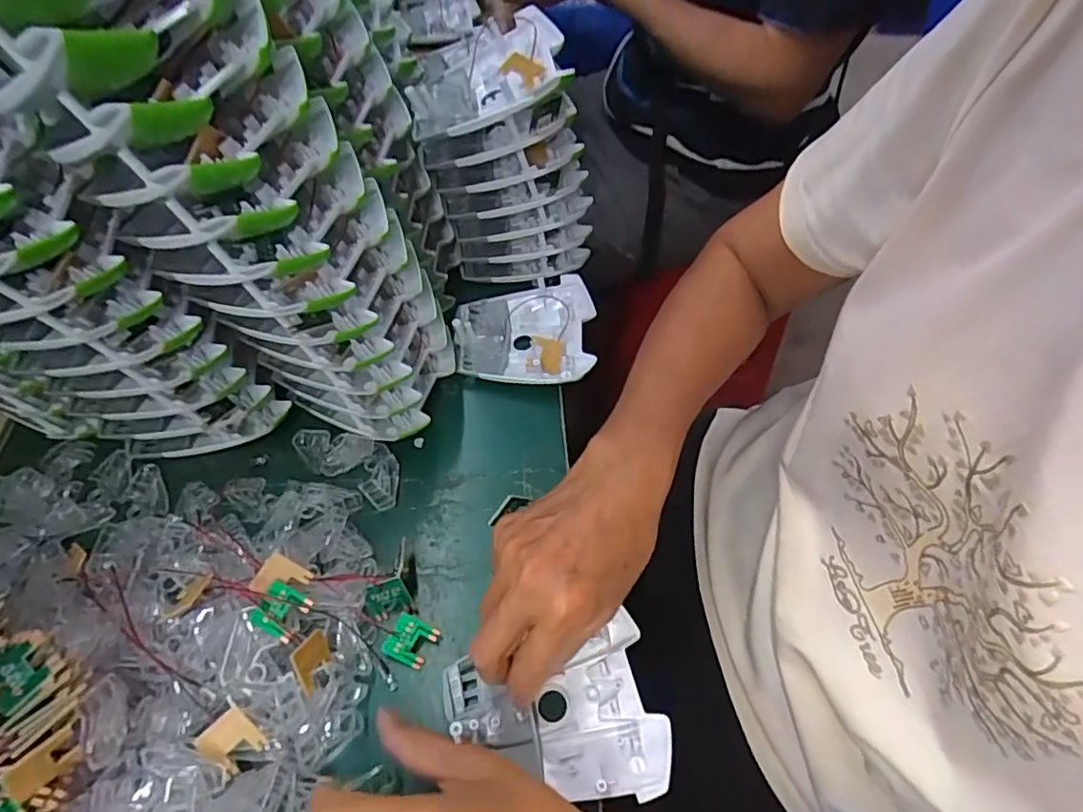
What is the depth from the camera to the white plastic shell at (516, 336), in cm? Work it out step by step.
Edge pixels: (454, 316), (595, 316)
Physical size across the view ≈ 11.0 cm
Apparent size = 595 - 454 = 141 px
Focal length ≈ 580 px
Distance from the camera = focal length * physical size / apparent size = 580 * 11.0 / 141 = 45.2 cm
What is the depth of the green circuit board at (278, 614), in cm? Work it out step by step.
Edge pixels: (295, 586), (265, 633)
Physical size across the view ≈ 3.0 cm
Apparent size = sqrt((295 - 265)^2 + (633 - 586)^2) = 56 px
Distance from the camera = focal length * physical size / apparent size = 580 * 3.0 / 56 = 31.1 cm
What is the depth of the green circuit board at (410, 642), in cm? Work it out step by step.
Edge pixels: (422, 619), (396, 662)
Physical size across the view ≈ 2.9 cm
Apparent size = sqrt((422 - 396)^2 + (662 - 619)^2) = 50 px
Distance from the camera = focal length * physical size / apparent size = 580 * 2.9 / 50 = 33.6 cm
